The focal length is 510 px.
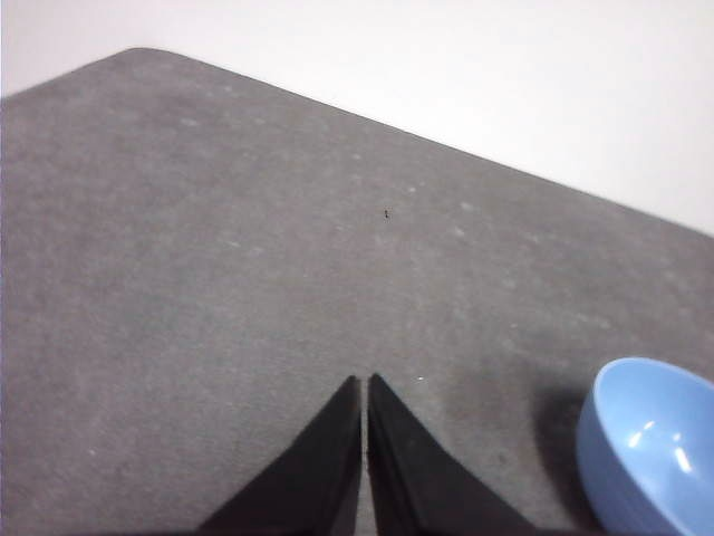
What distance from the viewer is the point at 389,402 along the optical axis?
0.344 ft

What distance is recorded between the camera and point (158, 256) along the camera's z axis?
0.322 metres

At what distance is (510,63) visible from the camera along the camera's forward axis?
65.4cm

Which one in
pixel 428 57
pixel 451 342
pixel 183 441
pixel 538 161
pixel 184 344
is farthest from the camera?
pixel 538 161

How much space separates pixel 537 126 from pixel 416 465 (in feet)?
2.276

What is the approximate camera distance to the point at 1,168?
34.3 centimetres

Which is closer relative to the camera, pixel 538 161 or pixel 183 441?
pixel 183 441

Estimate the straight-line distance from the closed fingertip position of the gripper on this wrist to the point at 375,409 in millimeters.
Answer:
21

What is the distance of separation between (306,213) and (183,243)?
0.386 ft

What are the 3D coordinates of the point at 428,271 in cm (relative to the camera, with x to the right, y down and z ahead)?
(5.3, 0.3, 41.7)

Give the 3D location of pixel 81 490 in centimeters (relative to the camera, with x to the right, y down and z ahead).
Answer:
(-10.9, 8.5, 19.5)

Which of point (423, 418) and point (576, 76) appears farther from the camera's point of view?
point (576, 76)

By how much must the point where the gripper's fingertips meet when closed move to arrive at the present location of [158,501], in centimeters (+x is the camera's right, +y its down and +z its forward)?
(-8.3, 6.3, 7.9)

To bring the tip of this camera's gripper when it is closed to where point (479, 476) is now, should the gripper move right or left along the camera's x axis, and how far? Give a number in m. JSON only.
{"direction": "right", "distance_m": 0.058}

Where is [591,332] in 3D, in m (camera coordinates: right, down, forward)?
(0.189, 0.053, 0.424)

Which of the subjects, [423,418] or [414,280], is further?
[414,280]

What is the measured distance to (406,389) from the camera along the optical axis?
0.977ft

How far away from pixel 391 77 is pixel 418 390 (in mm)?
491

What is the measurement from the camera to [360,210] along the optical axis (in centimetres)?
46.7

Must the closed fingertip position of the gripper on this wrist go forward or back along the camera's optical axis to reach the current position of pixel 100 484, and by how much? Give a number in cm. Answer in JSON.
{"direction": "forward", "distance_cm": 7.7}

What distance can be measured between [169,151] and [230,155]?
0.054 m

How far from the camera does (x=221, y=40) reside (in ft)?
2.138

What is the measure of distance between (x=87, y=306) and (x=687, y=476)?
352mm

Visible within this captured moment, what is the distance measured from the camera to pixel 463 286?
41.6 cm

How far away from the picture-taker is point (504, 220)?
56.4cm

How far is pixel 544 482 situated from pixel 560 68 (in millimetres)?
555

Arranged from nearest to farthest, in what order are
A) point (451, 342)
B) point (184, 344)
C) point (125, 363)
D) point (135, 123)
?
point (125, 363) → point (184, 344) → point (451, 342) → point (135, 123)
